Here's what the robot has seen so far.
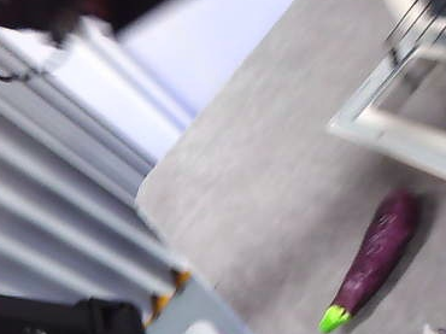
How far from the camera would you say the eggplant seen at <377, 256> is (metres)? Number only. 0.539
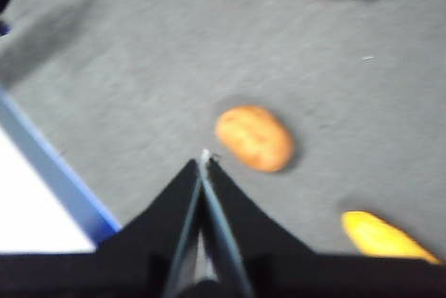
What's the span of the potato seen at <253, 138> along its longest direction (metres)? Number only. 0.092
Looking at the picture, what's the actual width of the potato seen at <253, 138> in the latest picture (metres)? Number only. 0.064
